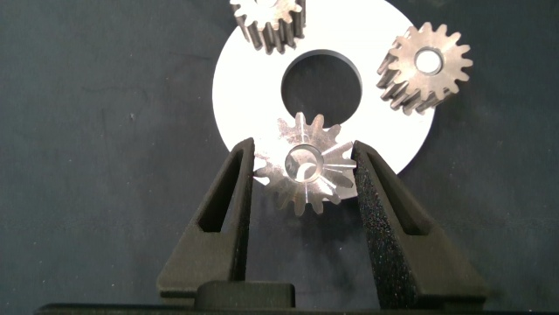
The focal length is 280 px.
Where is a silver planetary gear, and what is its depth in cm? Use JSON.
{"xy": [307, 167], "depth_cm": 11.2}
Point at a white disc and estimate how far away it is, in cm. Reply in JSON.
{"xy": [354, 27], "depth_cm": 18.4}
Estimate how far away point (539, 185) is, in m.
0.174
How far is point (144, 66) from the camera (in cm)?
19.6
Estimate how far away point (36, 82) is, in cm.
20.0
